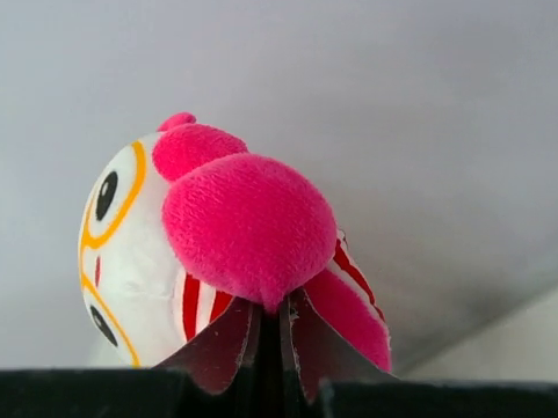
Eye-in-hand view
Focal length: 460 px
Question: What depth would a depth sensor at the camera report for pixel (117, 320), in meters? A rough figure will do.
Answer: 0.16

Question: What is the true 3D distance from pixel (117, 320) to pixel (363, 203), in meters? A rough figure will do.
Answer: 0.26

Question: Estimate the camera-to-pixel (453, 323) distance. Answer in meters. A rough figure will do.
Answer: 0.44

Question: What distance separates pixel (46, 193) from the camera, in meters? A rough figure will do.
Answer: 0.35

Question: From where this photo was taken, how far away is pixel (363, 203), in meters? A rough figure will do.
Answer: 0.38

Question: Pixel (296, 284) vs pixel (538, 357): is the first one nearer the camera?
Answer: Yes.

